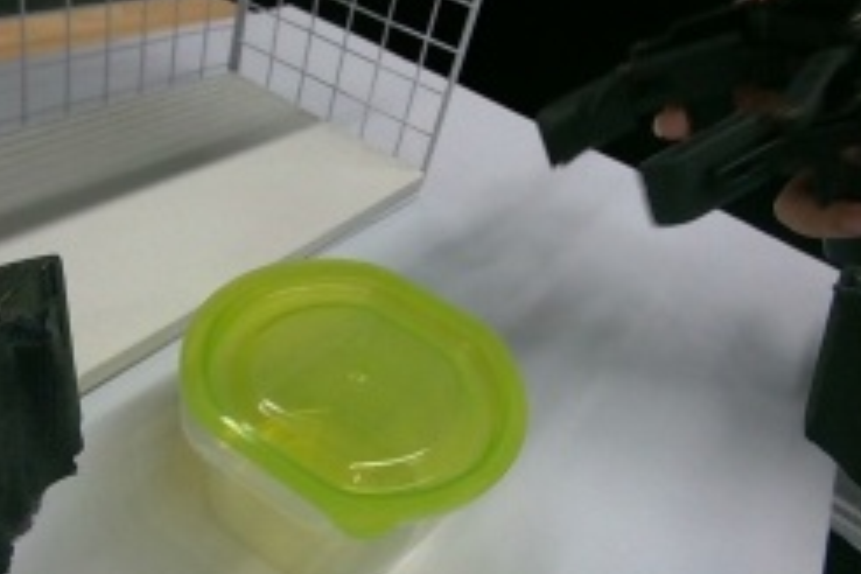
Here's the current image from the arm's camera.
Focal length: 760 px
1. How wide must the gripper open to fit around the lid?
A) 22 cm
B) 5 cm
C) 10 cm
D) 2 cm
C
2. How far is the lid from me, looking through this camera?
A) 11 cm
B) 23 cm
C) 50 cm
B
